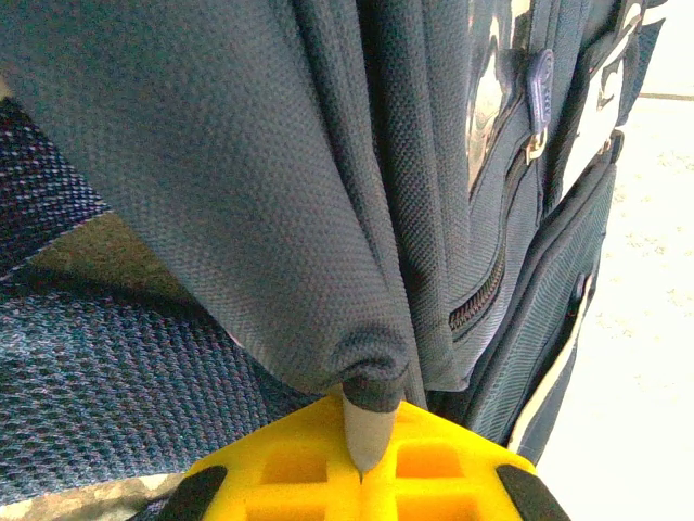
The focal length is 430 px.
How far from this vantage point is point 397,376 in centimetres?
6.2

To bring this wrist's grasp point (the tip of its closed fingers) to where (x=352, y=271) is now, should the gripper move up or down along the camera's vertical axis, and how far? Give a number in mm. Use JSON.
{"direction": "up", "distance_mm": 33}

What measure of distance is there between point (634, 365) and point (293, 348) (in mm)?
609

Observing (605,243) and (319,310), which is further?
(605,243)

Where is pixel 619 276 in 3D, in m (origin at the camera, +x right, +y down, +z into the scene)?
(0.366, 0.021, 0.561)

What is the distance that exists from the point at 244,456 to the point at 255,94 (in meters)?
0.05

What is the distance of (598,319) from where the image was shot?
55.9cm

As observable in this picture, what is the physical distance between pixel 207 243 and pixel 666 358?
63.1 cm

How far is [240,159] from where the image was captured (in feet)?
0.18

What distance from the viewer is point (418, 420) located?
76mm

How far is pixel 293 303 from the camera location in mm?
62

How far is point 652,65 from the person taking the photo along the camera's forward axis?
20.16 inches

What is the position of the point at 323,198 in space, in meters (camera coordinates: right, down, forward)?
(-0.003, -0.009, 0.061)

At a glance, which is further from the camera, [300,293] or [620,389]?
[620,389]

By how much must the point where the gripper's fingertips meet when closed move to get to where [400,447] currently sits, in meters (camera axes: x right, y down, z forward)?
(0.007, -0.004, -0.024)

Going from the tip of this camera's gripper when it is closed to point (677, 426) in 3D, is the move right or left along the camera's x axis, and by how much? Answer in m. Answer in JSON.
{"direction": "right", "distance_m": 0.390}

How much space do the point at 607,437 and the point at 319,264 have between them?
2.001ft

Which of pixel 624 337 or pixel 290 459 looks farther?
pixel 624 337

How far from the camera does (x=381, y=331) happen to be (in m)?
0.06

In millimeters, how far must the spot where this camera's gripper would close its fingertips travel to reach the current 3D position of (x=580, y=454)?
570

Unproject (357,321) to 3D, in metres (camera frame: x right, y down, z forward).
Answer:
(0.002, 0.009, 0.062)

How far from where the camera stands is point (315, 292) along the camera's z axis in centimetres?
6.1

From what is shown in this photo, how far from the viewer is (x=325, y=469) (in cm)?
6.3

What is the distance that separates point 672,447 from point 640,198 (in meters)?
0.31
